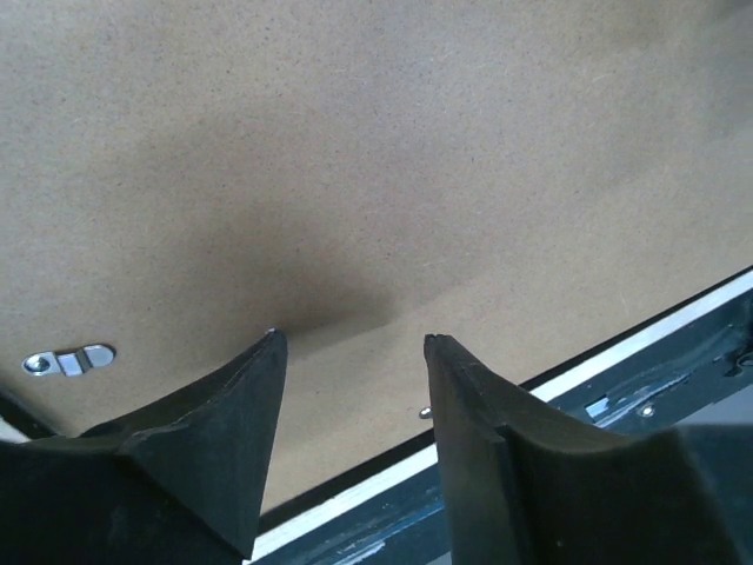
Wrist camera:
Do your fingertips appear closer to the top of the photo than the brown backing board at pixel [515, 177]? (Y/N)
N
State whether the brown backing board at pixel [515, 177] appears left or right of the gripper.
right
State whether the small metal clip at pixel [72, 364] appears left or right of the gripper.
left
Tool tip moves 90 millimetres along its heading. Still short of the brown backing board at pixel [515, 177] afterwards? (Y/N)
N
